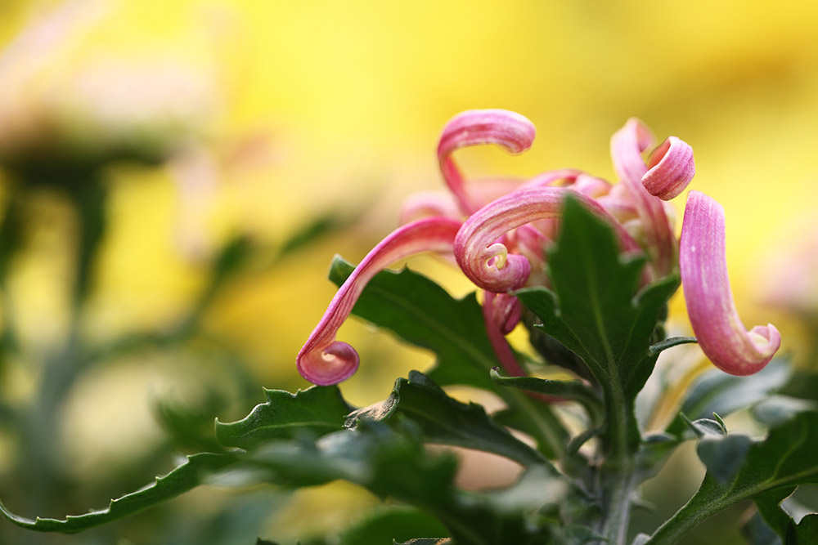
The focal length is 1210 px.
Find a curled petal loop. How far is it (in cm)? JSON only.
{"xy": [718, 294], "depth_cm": 14.3}
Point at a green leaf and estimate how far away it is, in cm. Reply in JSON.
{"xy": [602, 313], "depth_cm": 15.0}
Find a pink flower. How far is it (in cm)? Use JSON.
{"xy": [532, 221], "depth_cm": 16.2}
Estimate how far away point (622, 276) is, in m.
0.143
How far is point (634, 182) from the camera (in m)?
0.175
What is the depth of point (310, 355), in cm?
16.4
